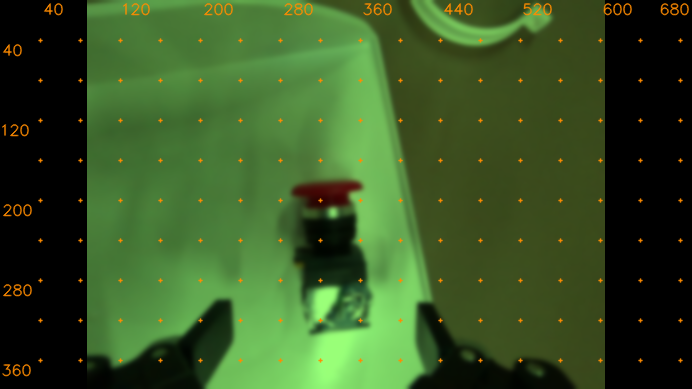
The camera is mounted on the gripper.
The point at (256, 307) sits 0.18 m from the camera.
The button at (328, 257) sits 0.16 m from the camera.
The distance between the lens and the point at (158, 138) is 0.17 m.
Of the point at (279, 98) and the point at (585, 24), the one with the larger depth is the point at (585, 24).
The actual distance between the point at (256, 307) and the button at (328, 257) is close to 0.06 m.
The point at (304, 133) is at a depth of 0.18 m.
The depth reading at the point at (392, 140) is 0.19 m.
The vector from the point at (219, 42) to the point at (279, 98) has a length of 0.04 m.
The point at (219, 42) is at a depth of 0.16 m.
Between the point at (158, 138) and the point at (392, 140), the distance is 0.13 m.
